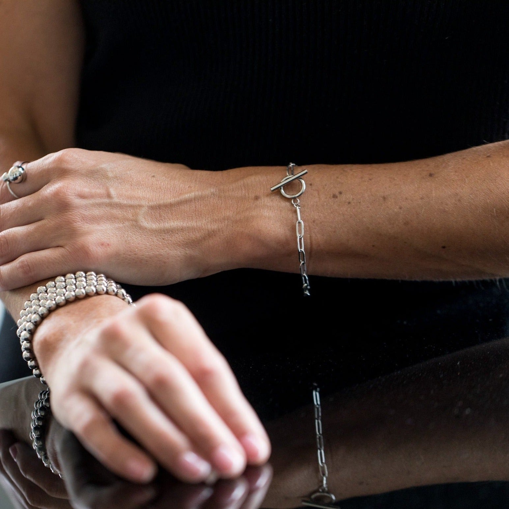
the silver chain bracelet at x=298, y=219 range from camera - 17 inches
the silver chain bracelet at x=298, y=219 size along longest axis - 3 inches
